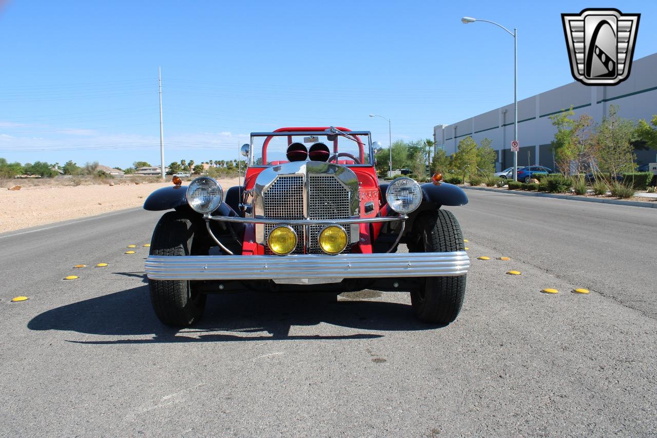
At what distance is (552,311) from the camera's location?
4418mm

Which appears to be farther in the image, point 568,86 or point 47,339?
point 568,86

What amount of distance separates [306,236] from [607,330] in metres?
2.32

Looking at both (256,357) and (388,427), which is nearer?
(388,427)

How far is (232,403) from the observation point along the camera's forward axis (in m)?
2.79

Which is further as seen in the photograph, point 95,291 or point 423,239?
point 95,291

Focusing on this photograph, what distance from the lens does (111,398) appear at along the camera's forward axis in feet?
9.43

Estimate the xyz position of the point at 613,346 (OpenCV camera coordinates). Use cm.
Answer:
(191, 85, 353)

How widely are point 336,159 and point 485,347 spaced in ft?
8.92

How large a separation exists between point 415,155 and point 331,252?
6452 cm

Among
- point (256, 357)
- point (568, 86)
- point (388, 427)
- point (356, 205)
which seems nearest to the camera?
point (388, 427)

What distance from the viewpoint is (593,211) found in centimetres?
1445

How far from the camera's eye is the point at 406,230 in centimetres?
460

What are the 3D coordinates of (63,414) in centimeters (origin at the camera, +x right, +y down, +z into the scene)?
(-135, 100, 270)

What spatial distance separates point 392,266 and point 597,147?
78.3 feet

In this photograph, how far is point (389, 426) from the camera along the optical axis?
2494mm

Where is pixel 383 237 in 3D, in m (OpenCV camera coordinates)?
(0.45, 0.15, 4.38)

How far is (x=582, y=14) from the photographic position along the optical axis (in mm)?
11508

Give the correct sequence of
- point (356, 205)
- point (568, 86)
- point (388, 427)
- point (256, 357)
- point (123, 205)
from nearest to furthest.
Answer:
point (388, 427), point (256, 357), point (356, 205), point (123, 205), point (568, 86)

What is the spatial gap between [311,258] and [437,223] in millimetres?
1120

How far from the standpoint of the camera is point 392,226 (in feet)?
15.2

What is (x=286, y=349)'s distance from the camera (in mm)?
3607

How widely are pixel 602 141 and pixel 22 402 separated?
24717 millimetres
